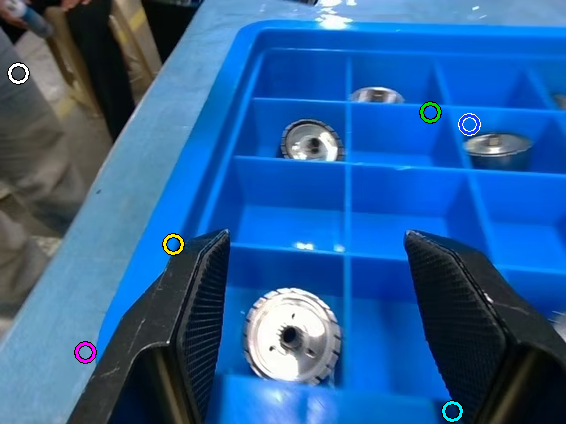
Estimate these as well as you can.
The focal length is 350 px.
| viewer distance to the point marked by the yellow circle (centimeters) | 10.9 |
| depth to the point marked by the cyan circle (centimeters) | 7.8 |
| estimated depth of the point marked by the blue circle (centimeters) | 18.2 |
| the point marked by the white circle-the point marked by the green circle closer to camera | point marked by the green circle |
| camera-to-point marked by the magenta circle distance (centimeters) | 14.6 |
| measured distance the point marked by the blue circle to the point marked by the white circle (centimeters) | 76.4 |
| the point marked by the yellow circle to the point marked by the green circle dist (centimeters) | 14.8 |
